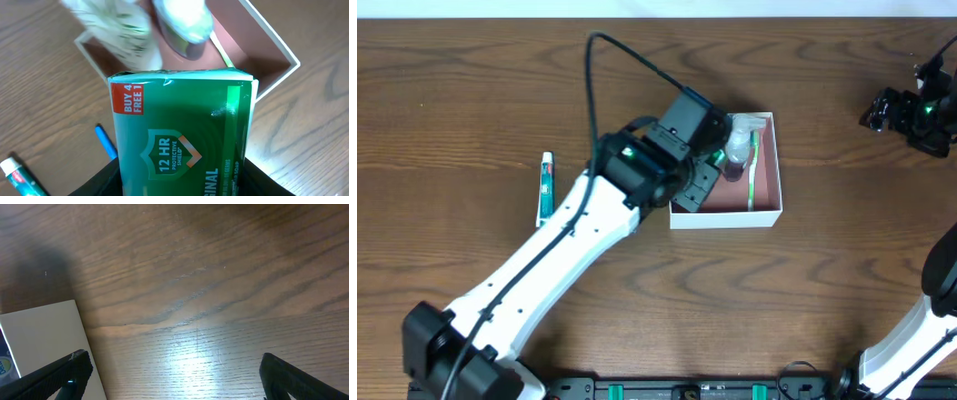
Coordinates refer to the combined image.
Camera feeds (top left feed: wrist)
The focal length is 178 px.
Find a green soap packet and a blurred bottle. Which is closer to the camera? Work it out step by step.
Green soap packet: pixel (182, 131), depth ≈ 6.4 cm
Blurred bottle: pixel (182, 24), depth ≈ 19.3 cm
Depths: 6.4 < 19.3
Closer: green soap packet
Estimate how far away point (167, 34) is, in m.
0.24
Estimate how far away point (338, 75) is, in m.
0.29
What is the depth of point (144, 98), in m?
0.06
